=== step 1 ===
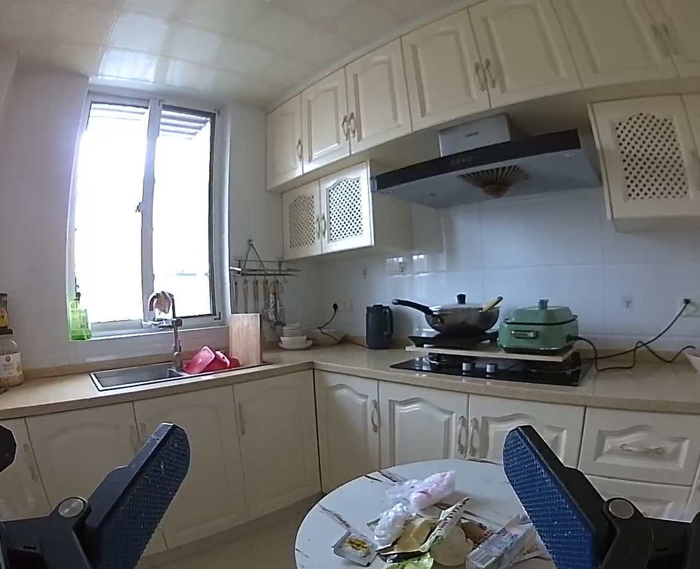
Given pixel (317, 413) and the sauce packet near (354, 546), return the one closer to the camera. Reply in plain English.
When pixel (317, 413) and the sauce packet near (354, 546) are compared by distance to the camera, the closer is the sauce packet near (354, 546).
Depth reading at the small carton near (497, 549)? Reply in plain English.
In this image, the depth of the small carton near (497, 549) is roughly 1.3 feet.
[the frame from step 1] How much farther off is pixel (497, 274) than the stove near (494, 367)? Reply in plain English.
The depth of pixel (497, 274) minus the depth of the stove near (494, 367) comes out to 1.6 feet.
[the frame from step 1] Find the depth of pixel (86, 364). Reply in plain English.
Looking through the camera, pixel (86, 364) is about 5.0 feet away.
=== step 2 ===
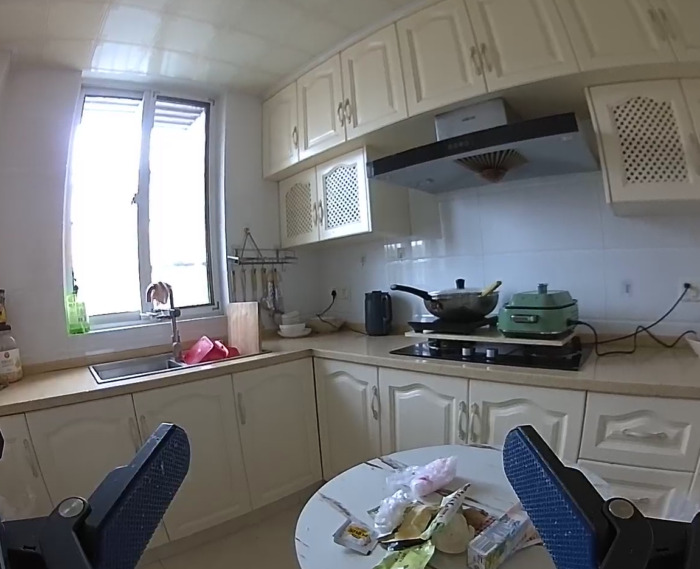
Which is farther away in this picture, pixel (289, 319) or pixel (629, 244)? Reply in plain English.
Measured from the camera, the farther of pixel (289, 319) and pixel (629, 244) is pixel (289, 319).
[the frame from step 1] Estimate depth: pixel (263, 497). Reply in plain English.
Along the camera's viewing axis, pixel (263, 497) is 5.2 feet out.
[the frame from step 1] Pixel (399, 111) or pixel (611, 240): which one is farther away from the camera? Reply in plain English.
Between pixel (399, 111) and pixel (611, 240), the more distant from the lens is pixel (399, 111).
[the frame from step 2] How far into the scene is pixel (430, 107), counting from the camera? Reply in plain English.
From where the picture was taken, pixel (430, 107) is about 4.7 feet away.
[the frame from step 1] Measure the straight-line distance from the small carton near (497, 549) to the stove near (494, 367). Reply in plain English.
The Euclidean distance from the small carton near (497, 549) to the stove near (494, 367) measures 3.1 feet.
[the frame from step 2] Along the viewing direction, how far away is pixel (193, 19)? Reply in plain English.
The depth at pixel (193, 19) is 4.6 feet.
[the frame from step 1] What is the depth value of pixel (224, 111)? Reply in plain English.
Pixel (224, 111) lies at roughly 7.5 feet from the camera.
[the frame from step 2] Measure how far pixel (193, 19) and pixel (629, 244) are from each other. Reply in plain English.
Pixel (629, 244) lies at a distance from pixel (193, 19) of about 7.4 feet.
